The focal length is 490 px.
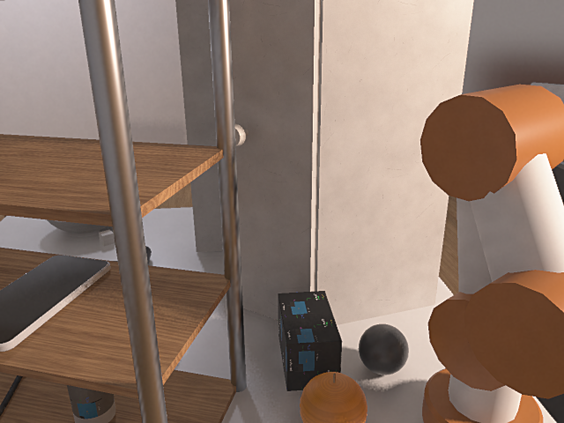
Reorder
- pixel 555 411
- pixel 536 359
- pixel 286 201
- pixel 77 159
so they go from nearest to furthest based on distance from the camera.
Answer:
pixel 536 359, pixel 77 159, pixel 286 201, pixel 555 411

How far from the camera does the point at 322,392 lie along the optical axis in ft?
1.602

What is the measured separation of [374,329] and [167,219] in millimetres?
612

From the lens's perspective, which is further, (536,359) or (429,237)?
(429,237)

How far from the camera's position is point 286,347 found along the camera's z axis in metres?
0.552

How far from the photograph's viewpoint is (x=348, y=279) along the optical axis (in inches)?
26.65

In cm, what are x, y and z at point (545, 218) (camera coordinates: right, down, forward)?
(20.3, 0.6, 37.5)

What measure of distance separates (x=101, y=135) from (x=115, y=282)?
10.72 inches

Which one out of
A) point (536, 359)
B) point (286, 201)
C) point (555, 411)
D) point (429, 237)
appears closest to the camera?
point (536, 359)

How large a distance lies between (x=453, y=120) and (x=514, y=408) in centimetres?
29.5

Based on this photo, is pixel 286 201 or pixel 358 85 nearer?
pixel 358 85

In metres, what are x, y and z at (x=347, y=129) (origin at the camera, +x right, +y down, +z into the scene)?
(0.080, -0.101, 0.594)

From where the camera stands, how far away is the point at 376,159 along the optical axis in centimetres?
62.3

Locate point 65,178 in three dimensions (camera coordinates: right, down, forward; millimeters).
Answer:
(-172, -26, 386)

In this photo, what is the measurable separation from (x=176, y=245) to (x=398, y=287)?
1.467 feet

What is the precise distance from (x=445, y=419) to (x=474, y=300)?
0.585 ft

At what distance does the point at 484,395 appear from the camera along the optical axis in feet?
1.552

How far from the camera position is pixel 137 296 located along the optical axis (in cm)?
32.3

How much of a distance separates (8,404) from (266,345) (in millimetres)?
310

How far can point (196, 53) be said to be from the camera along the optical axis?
0.783 m

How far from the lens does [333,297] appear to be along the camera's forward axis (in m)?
0.680

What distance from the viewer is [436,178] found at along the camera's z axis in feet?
1.427
